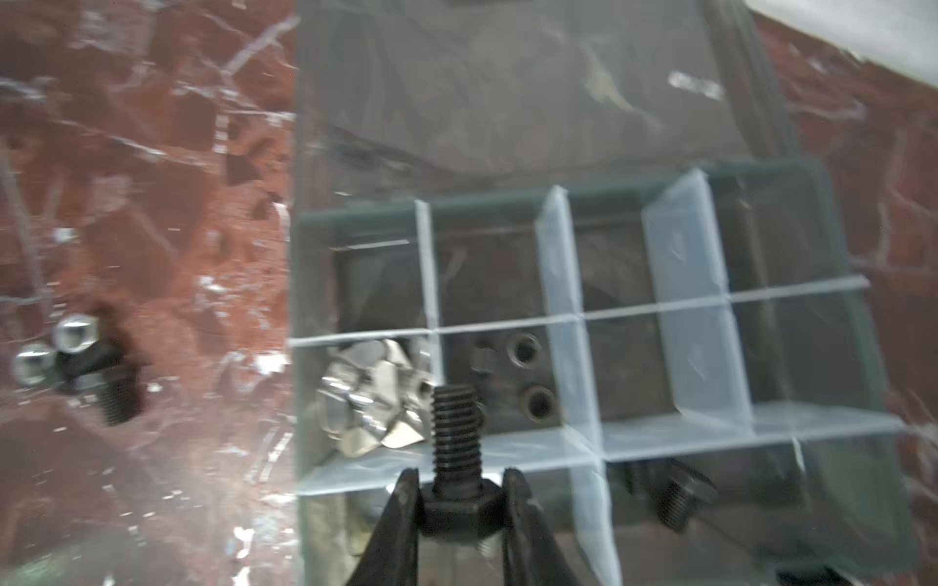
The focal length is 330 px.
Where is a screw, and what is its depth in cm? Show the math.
Position in the image: (689, 489)
Edge pixels: (668, 527), (697, 471)
Span in the image = √((697 − 668)² + (527 − 471)²) = 63 px
True span ≈ 3.6 cm
Distance from the camera = focal length × true span ÷ span in the image = 330 × 3.6 ÷ 63 = 18.9 cm
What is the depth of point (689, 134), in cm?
23.0
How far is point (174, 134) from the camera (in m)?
0.24
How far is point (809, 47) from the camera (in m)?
0.24
